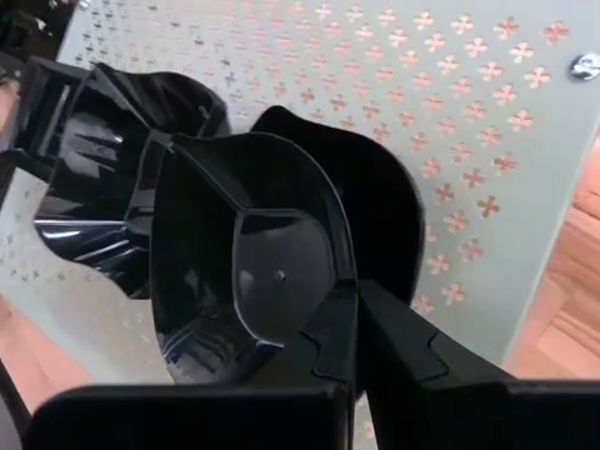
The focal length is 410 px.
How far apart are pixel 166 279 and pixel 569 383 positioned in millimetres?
121

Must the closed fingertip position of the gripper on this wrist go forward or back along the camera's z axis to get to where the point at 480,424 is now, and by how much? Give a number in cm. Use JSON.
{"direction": "back", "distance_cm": 6.9}

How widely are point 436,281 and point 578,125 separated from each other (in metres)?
0.067

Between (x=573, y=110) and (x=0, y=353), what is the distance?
64.7 centimetres

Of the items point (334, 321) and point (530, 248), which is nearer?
point (334, 321)

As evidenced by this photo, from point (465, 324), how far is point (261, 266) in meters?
0.071

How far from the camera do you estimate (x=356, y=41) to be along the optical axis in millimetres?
167

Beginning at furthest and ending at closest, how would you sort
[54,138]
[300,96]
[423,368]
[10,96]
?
1. [10,96]
2. [54,138]
3. [300,96]
4. [423,368]

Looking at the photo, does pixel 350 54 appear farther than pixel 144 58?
No

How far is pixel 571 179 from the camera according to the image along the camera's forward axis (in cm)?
12.2

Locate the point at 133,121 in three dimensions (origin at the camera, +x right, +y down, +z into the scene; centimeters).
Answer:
(-7.5, -4.6, 18.6)

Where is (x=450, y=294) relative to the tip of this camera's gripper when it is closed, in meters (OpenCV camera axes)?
(0.036, 0.005, 0.029)

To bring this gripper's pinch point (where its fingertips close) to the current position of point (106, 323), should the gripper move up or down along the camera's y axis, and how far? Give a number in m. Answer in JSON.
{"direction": "down", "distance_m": 0.033}

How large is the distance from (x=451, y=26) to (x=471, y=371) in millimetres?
135

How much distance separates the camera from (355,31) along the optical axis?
168mm

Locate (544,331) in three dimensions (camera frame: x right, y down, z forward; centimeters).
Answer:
(15.3, 6.7, 24.5)

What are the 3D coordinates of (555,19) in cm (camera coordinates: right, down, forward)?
(8.6, -6.9, 13.0)

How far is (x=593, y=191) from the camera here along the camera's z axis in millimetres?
242

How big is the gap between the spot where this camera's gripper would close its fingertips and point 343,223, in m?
0.020

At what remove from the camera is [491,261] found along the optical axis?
0.131m

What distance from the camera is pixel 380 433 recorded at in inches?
3.09

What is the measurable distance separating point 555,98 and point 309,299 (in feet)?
0.338

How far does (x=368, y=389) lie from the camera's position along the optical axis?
0.087m

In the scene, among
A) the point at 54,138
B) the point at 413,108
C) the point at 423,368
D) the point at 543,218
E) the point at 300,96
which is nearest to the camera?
the point at 423,368

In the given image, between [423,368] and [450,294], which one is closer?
[423,368]

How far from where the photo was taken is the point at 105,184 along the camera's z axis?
0.190m

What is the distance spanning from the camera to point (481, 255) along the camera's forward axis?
0.437ft
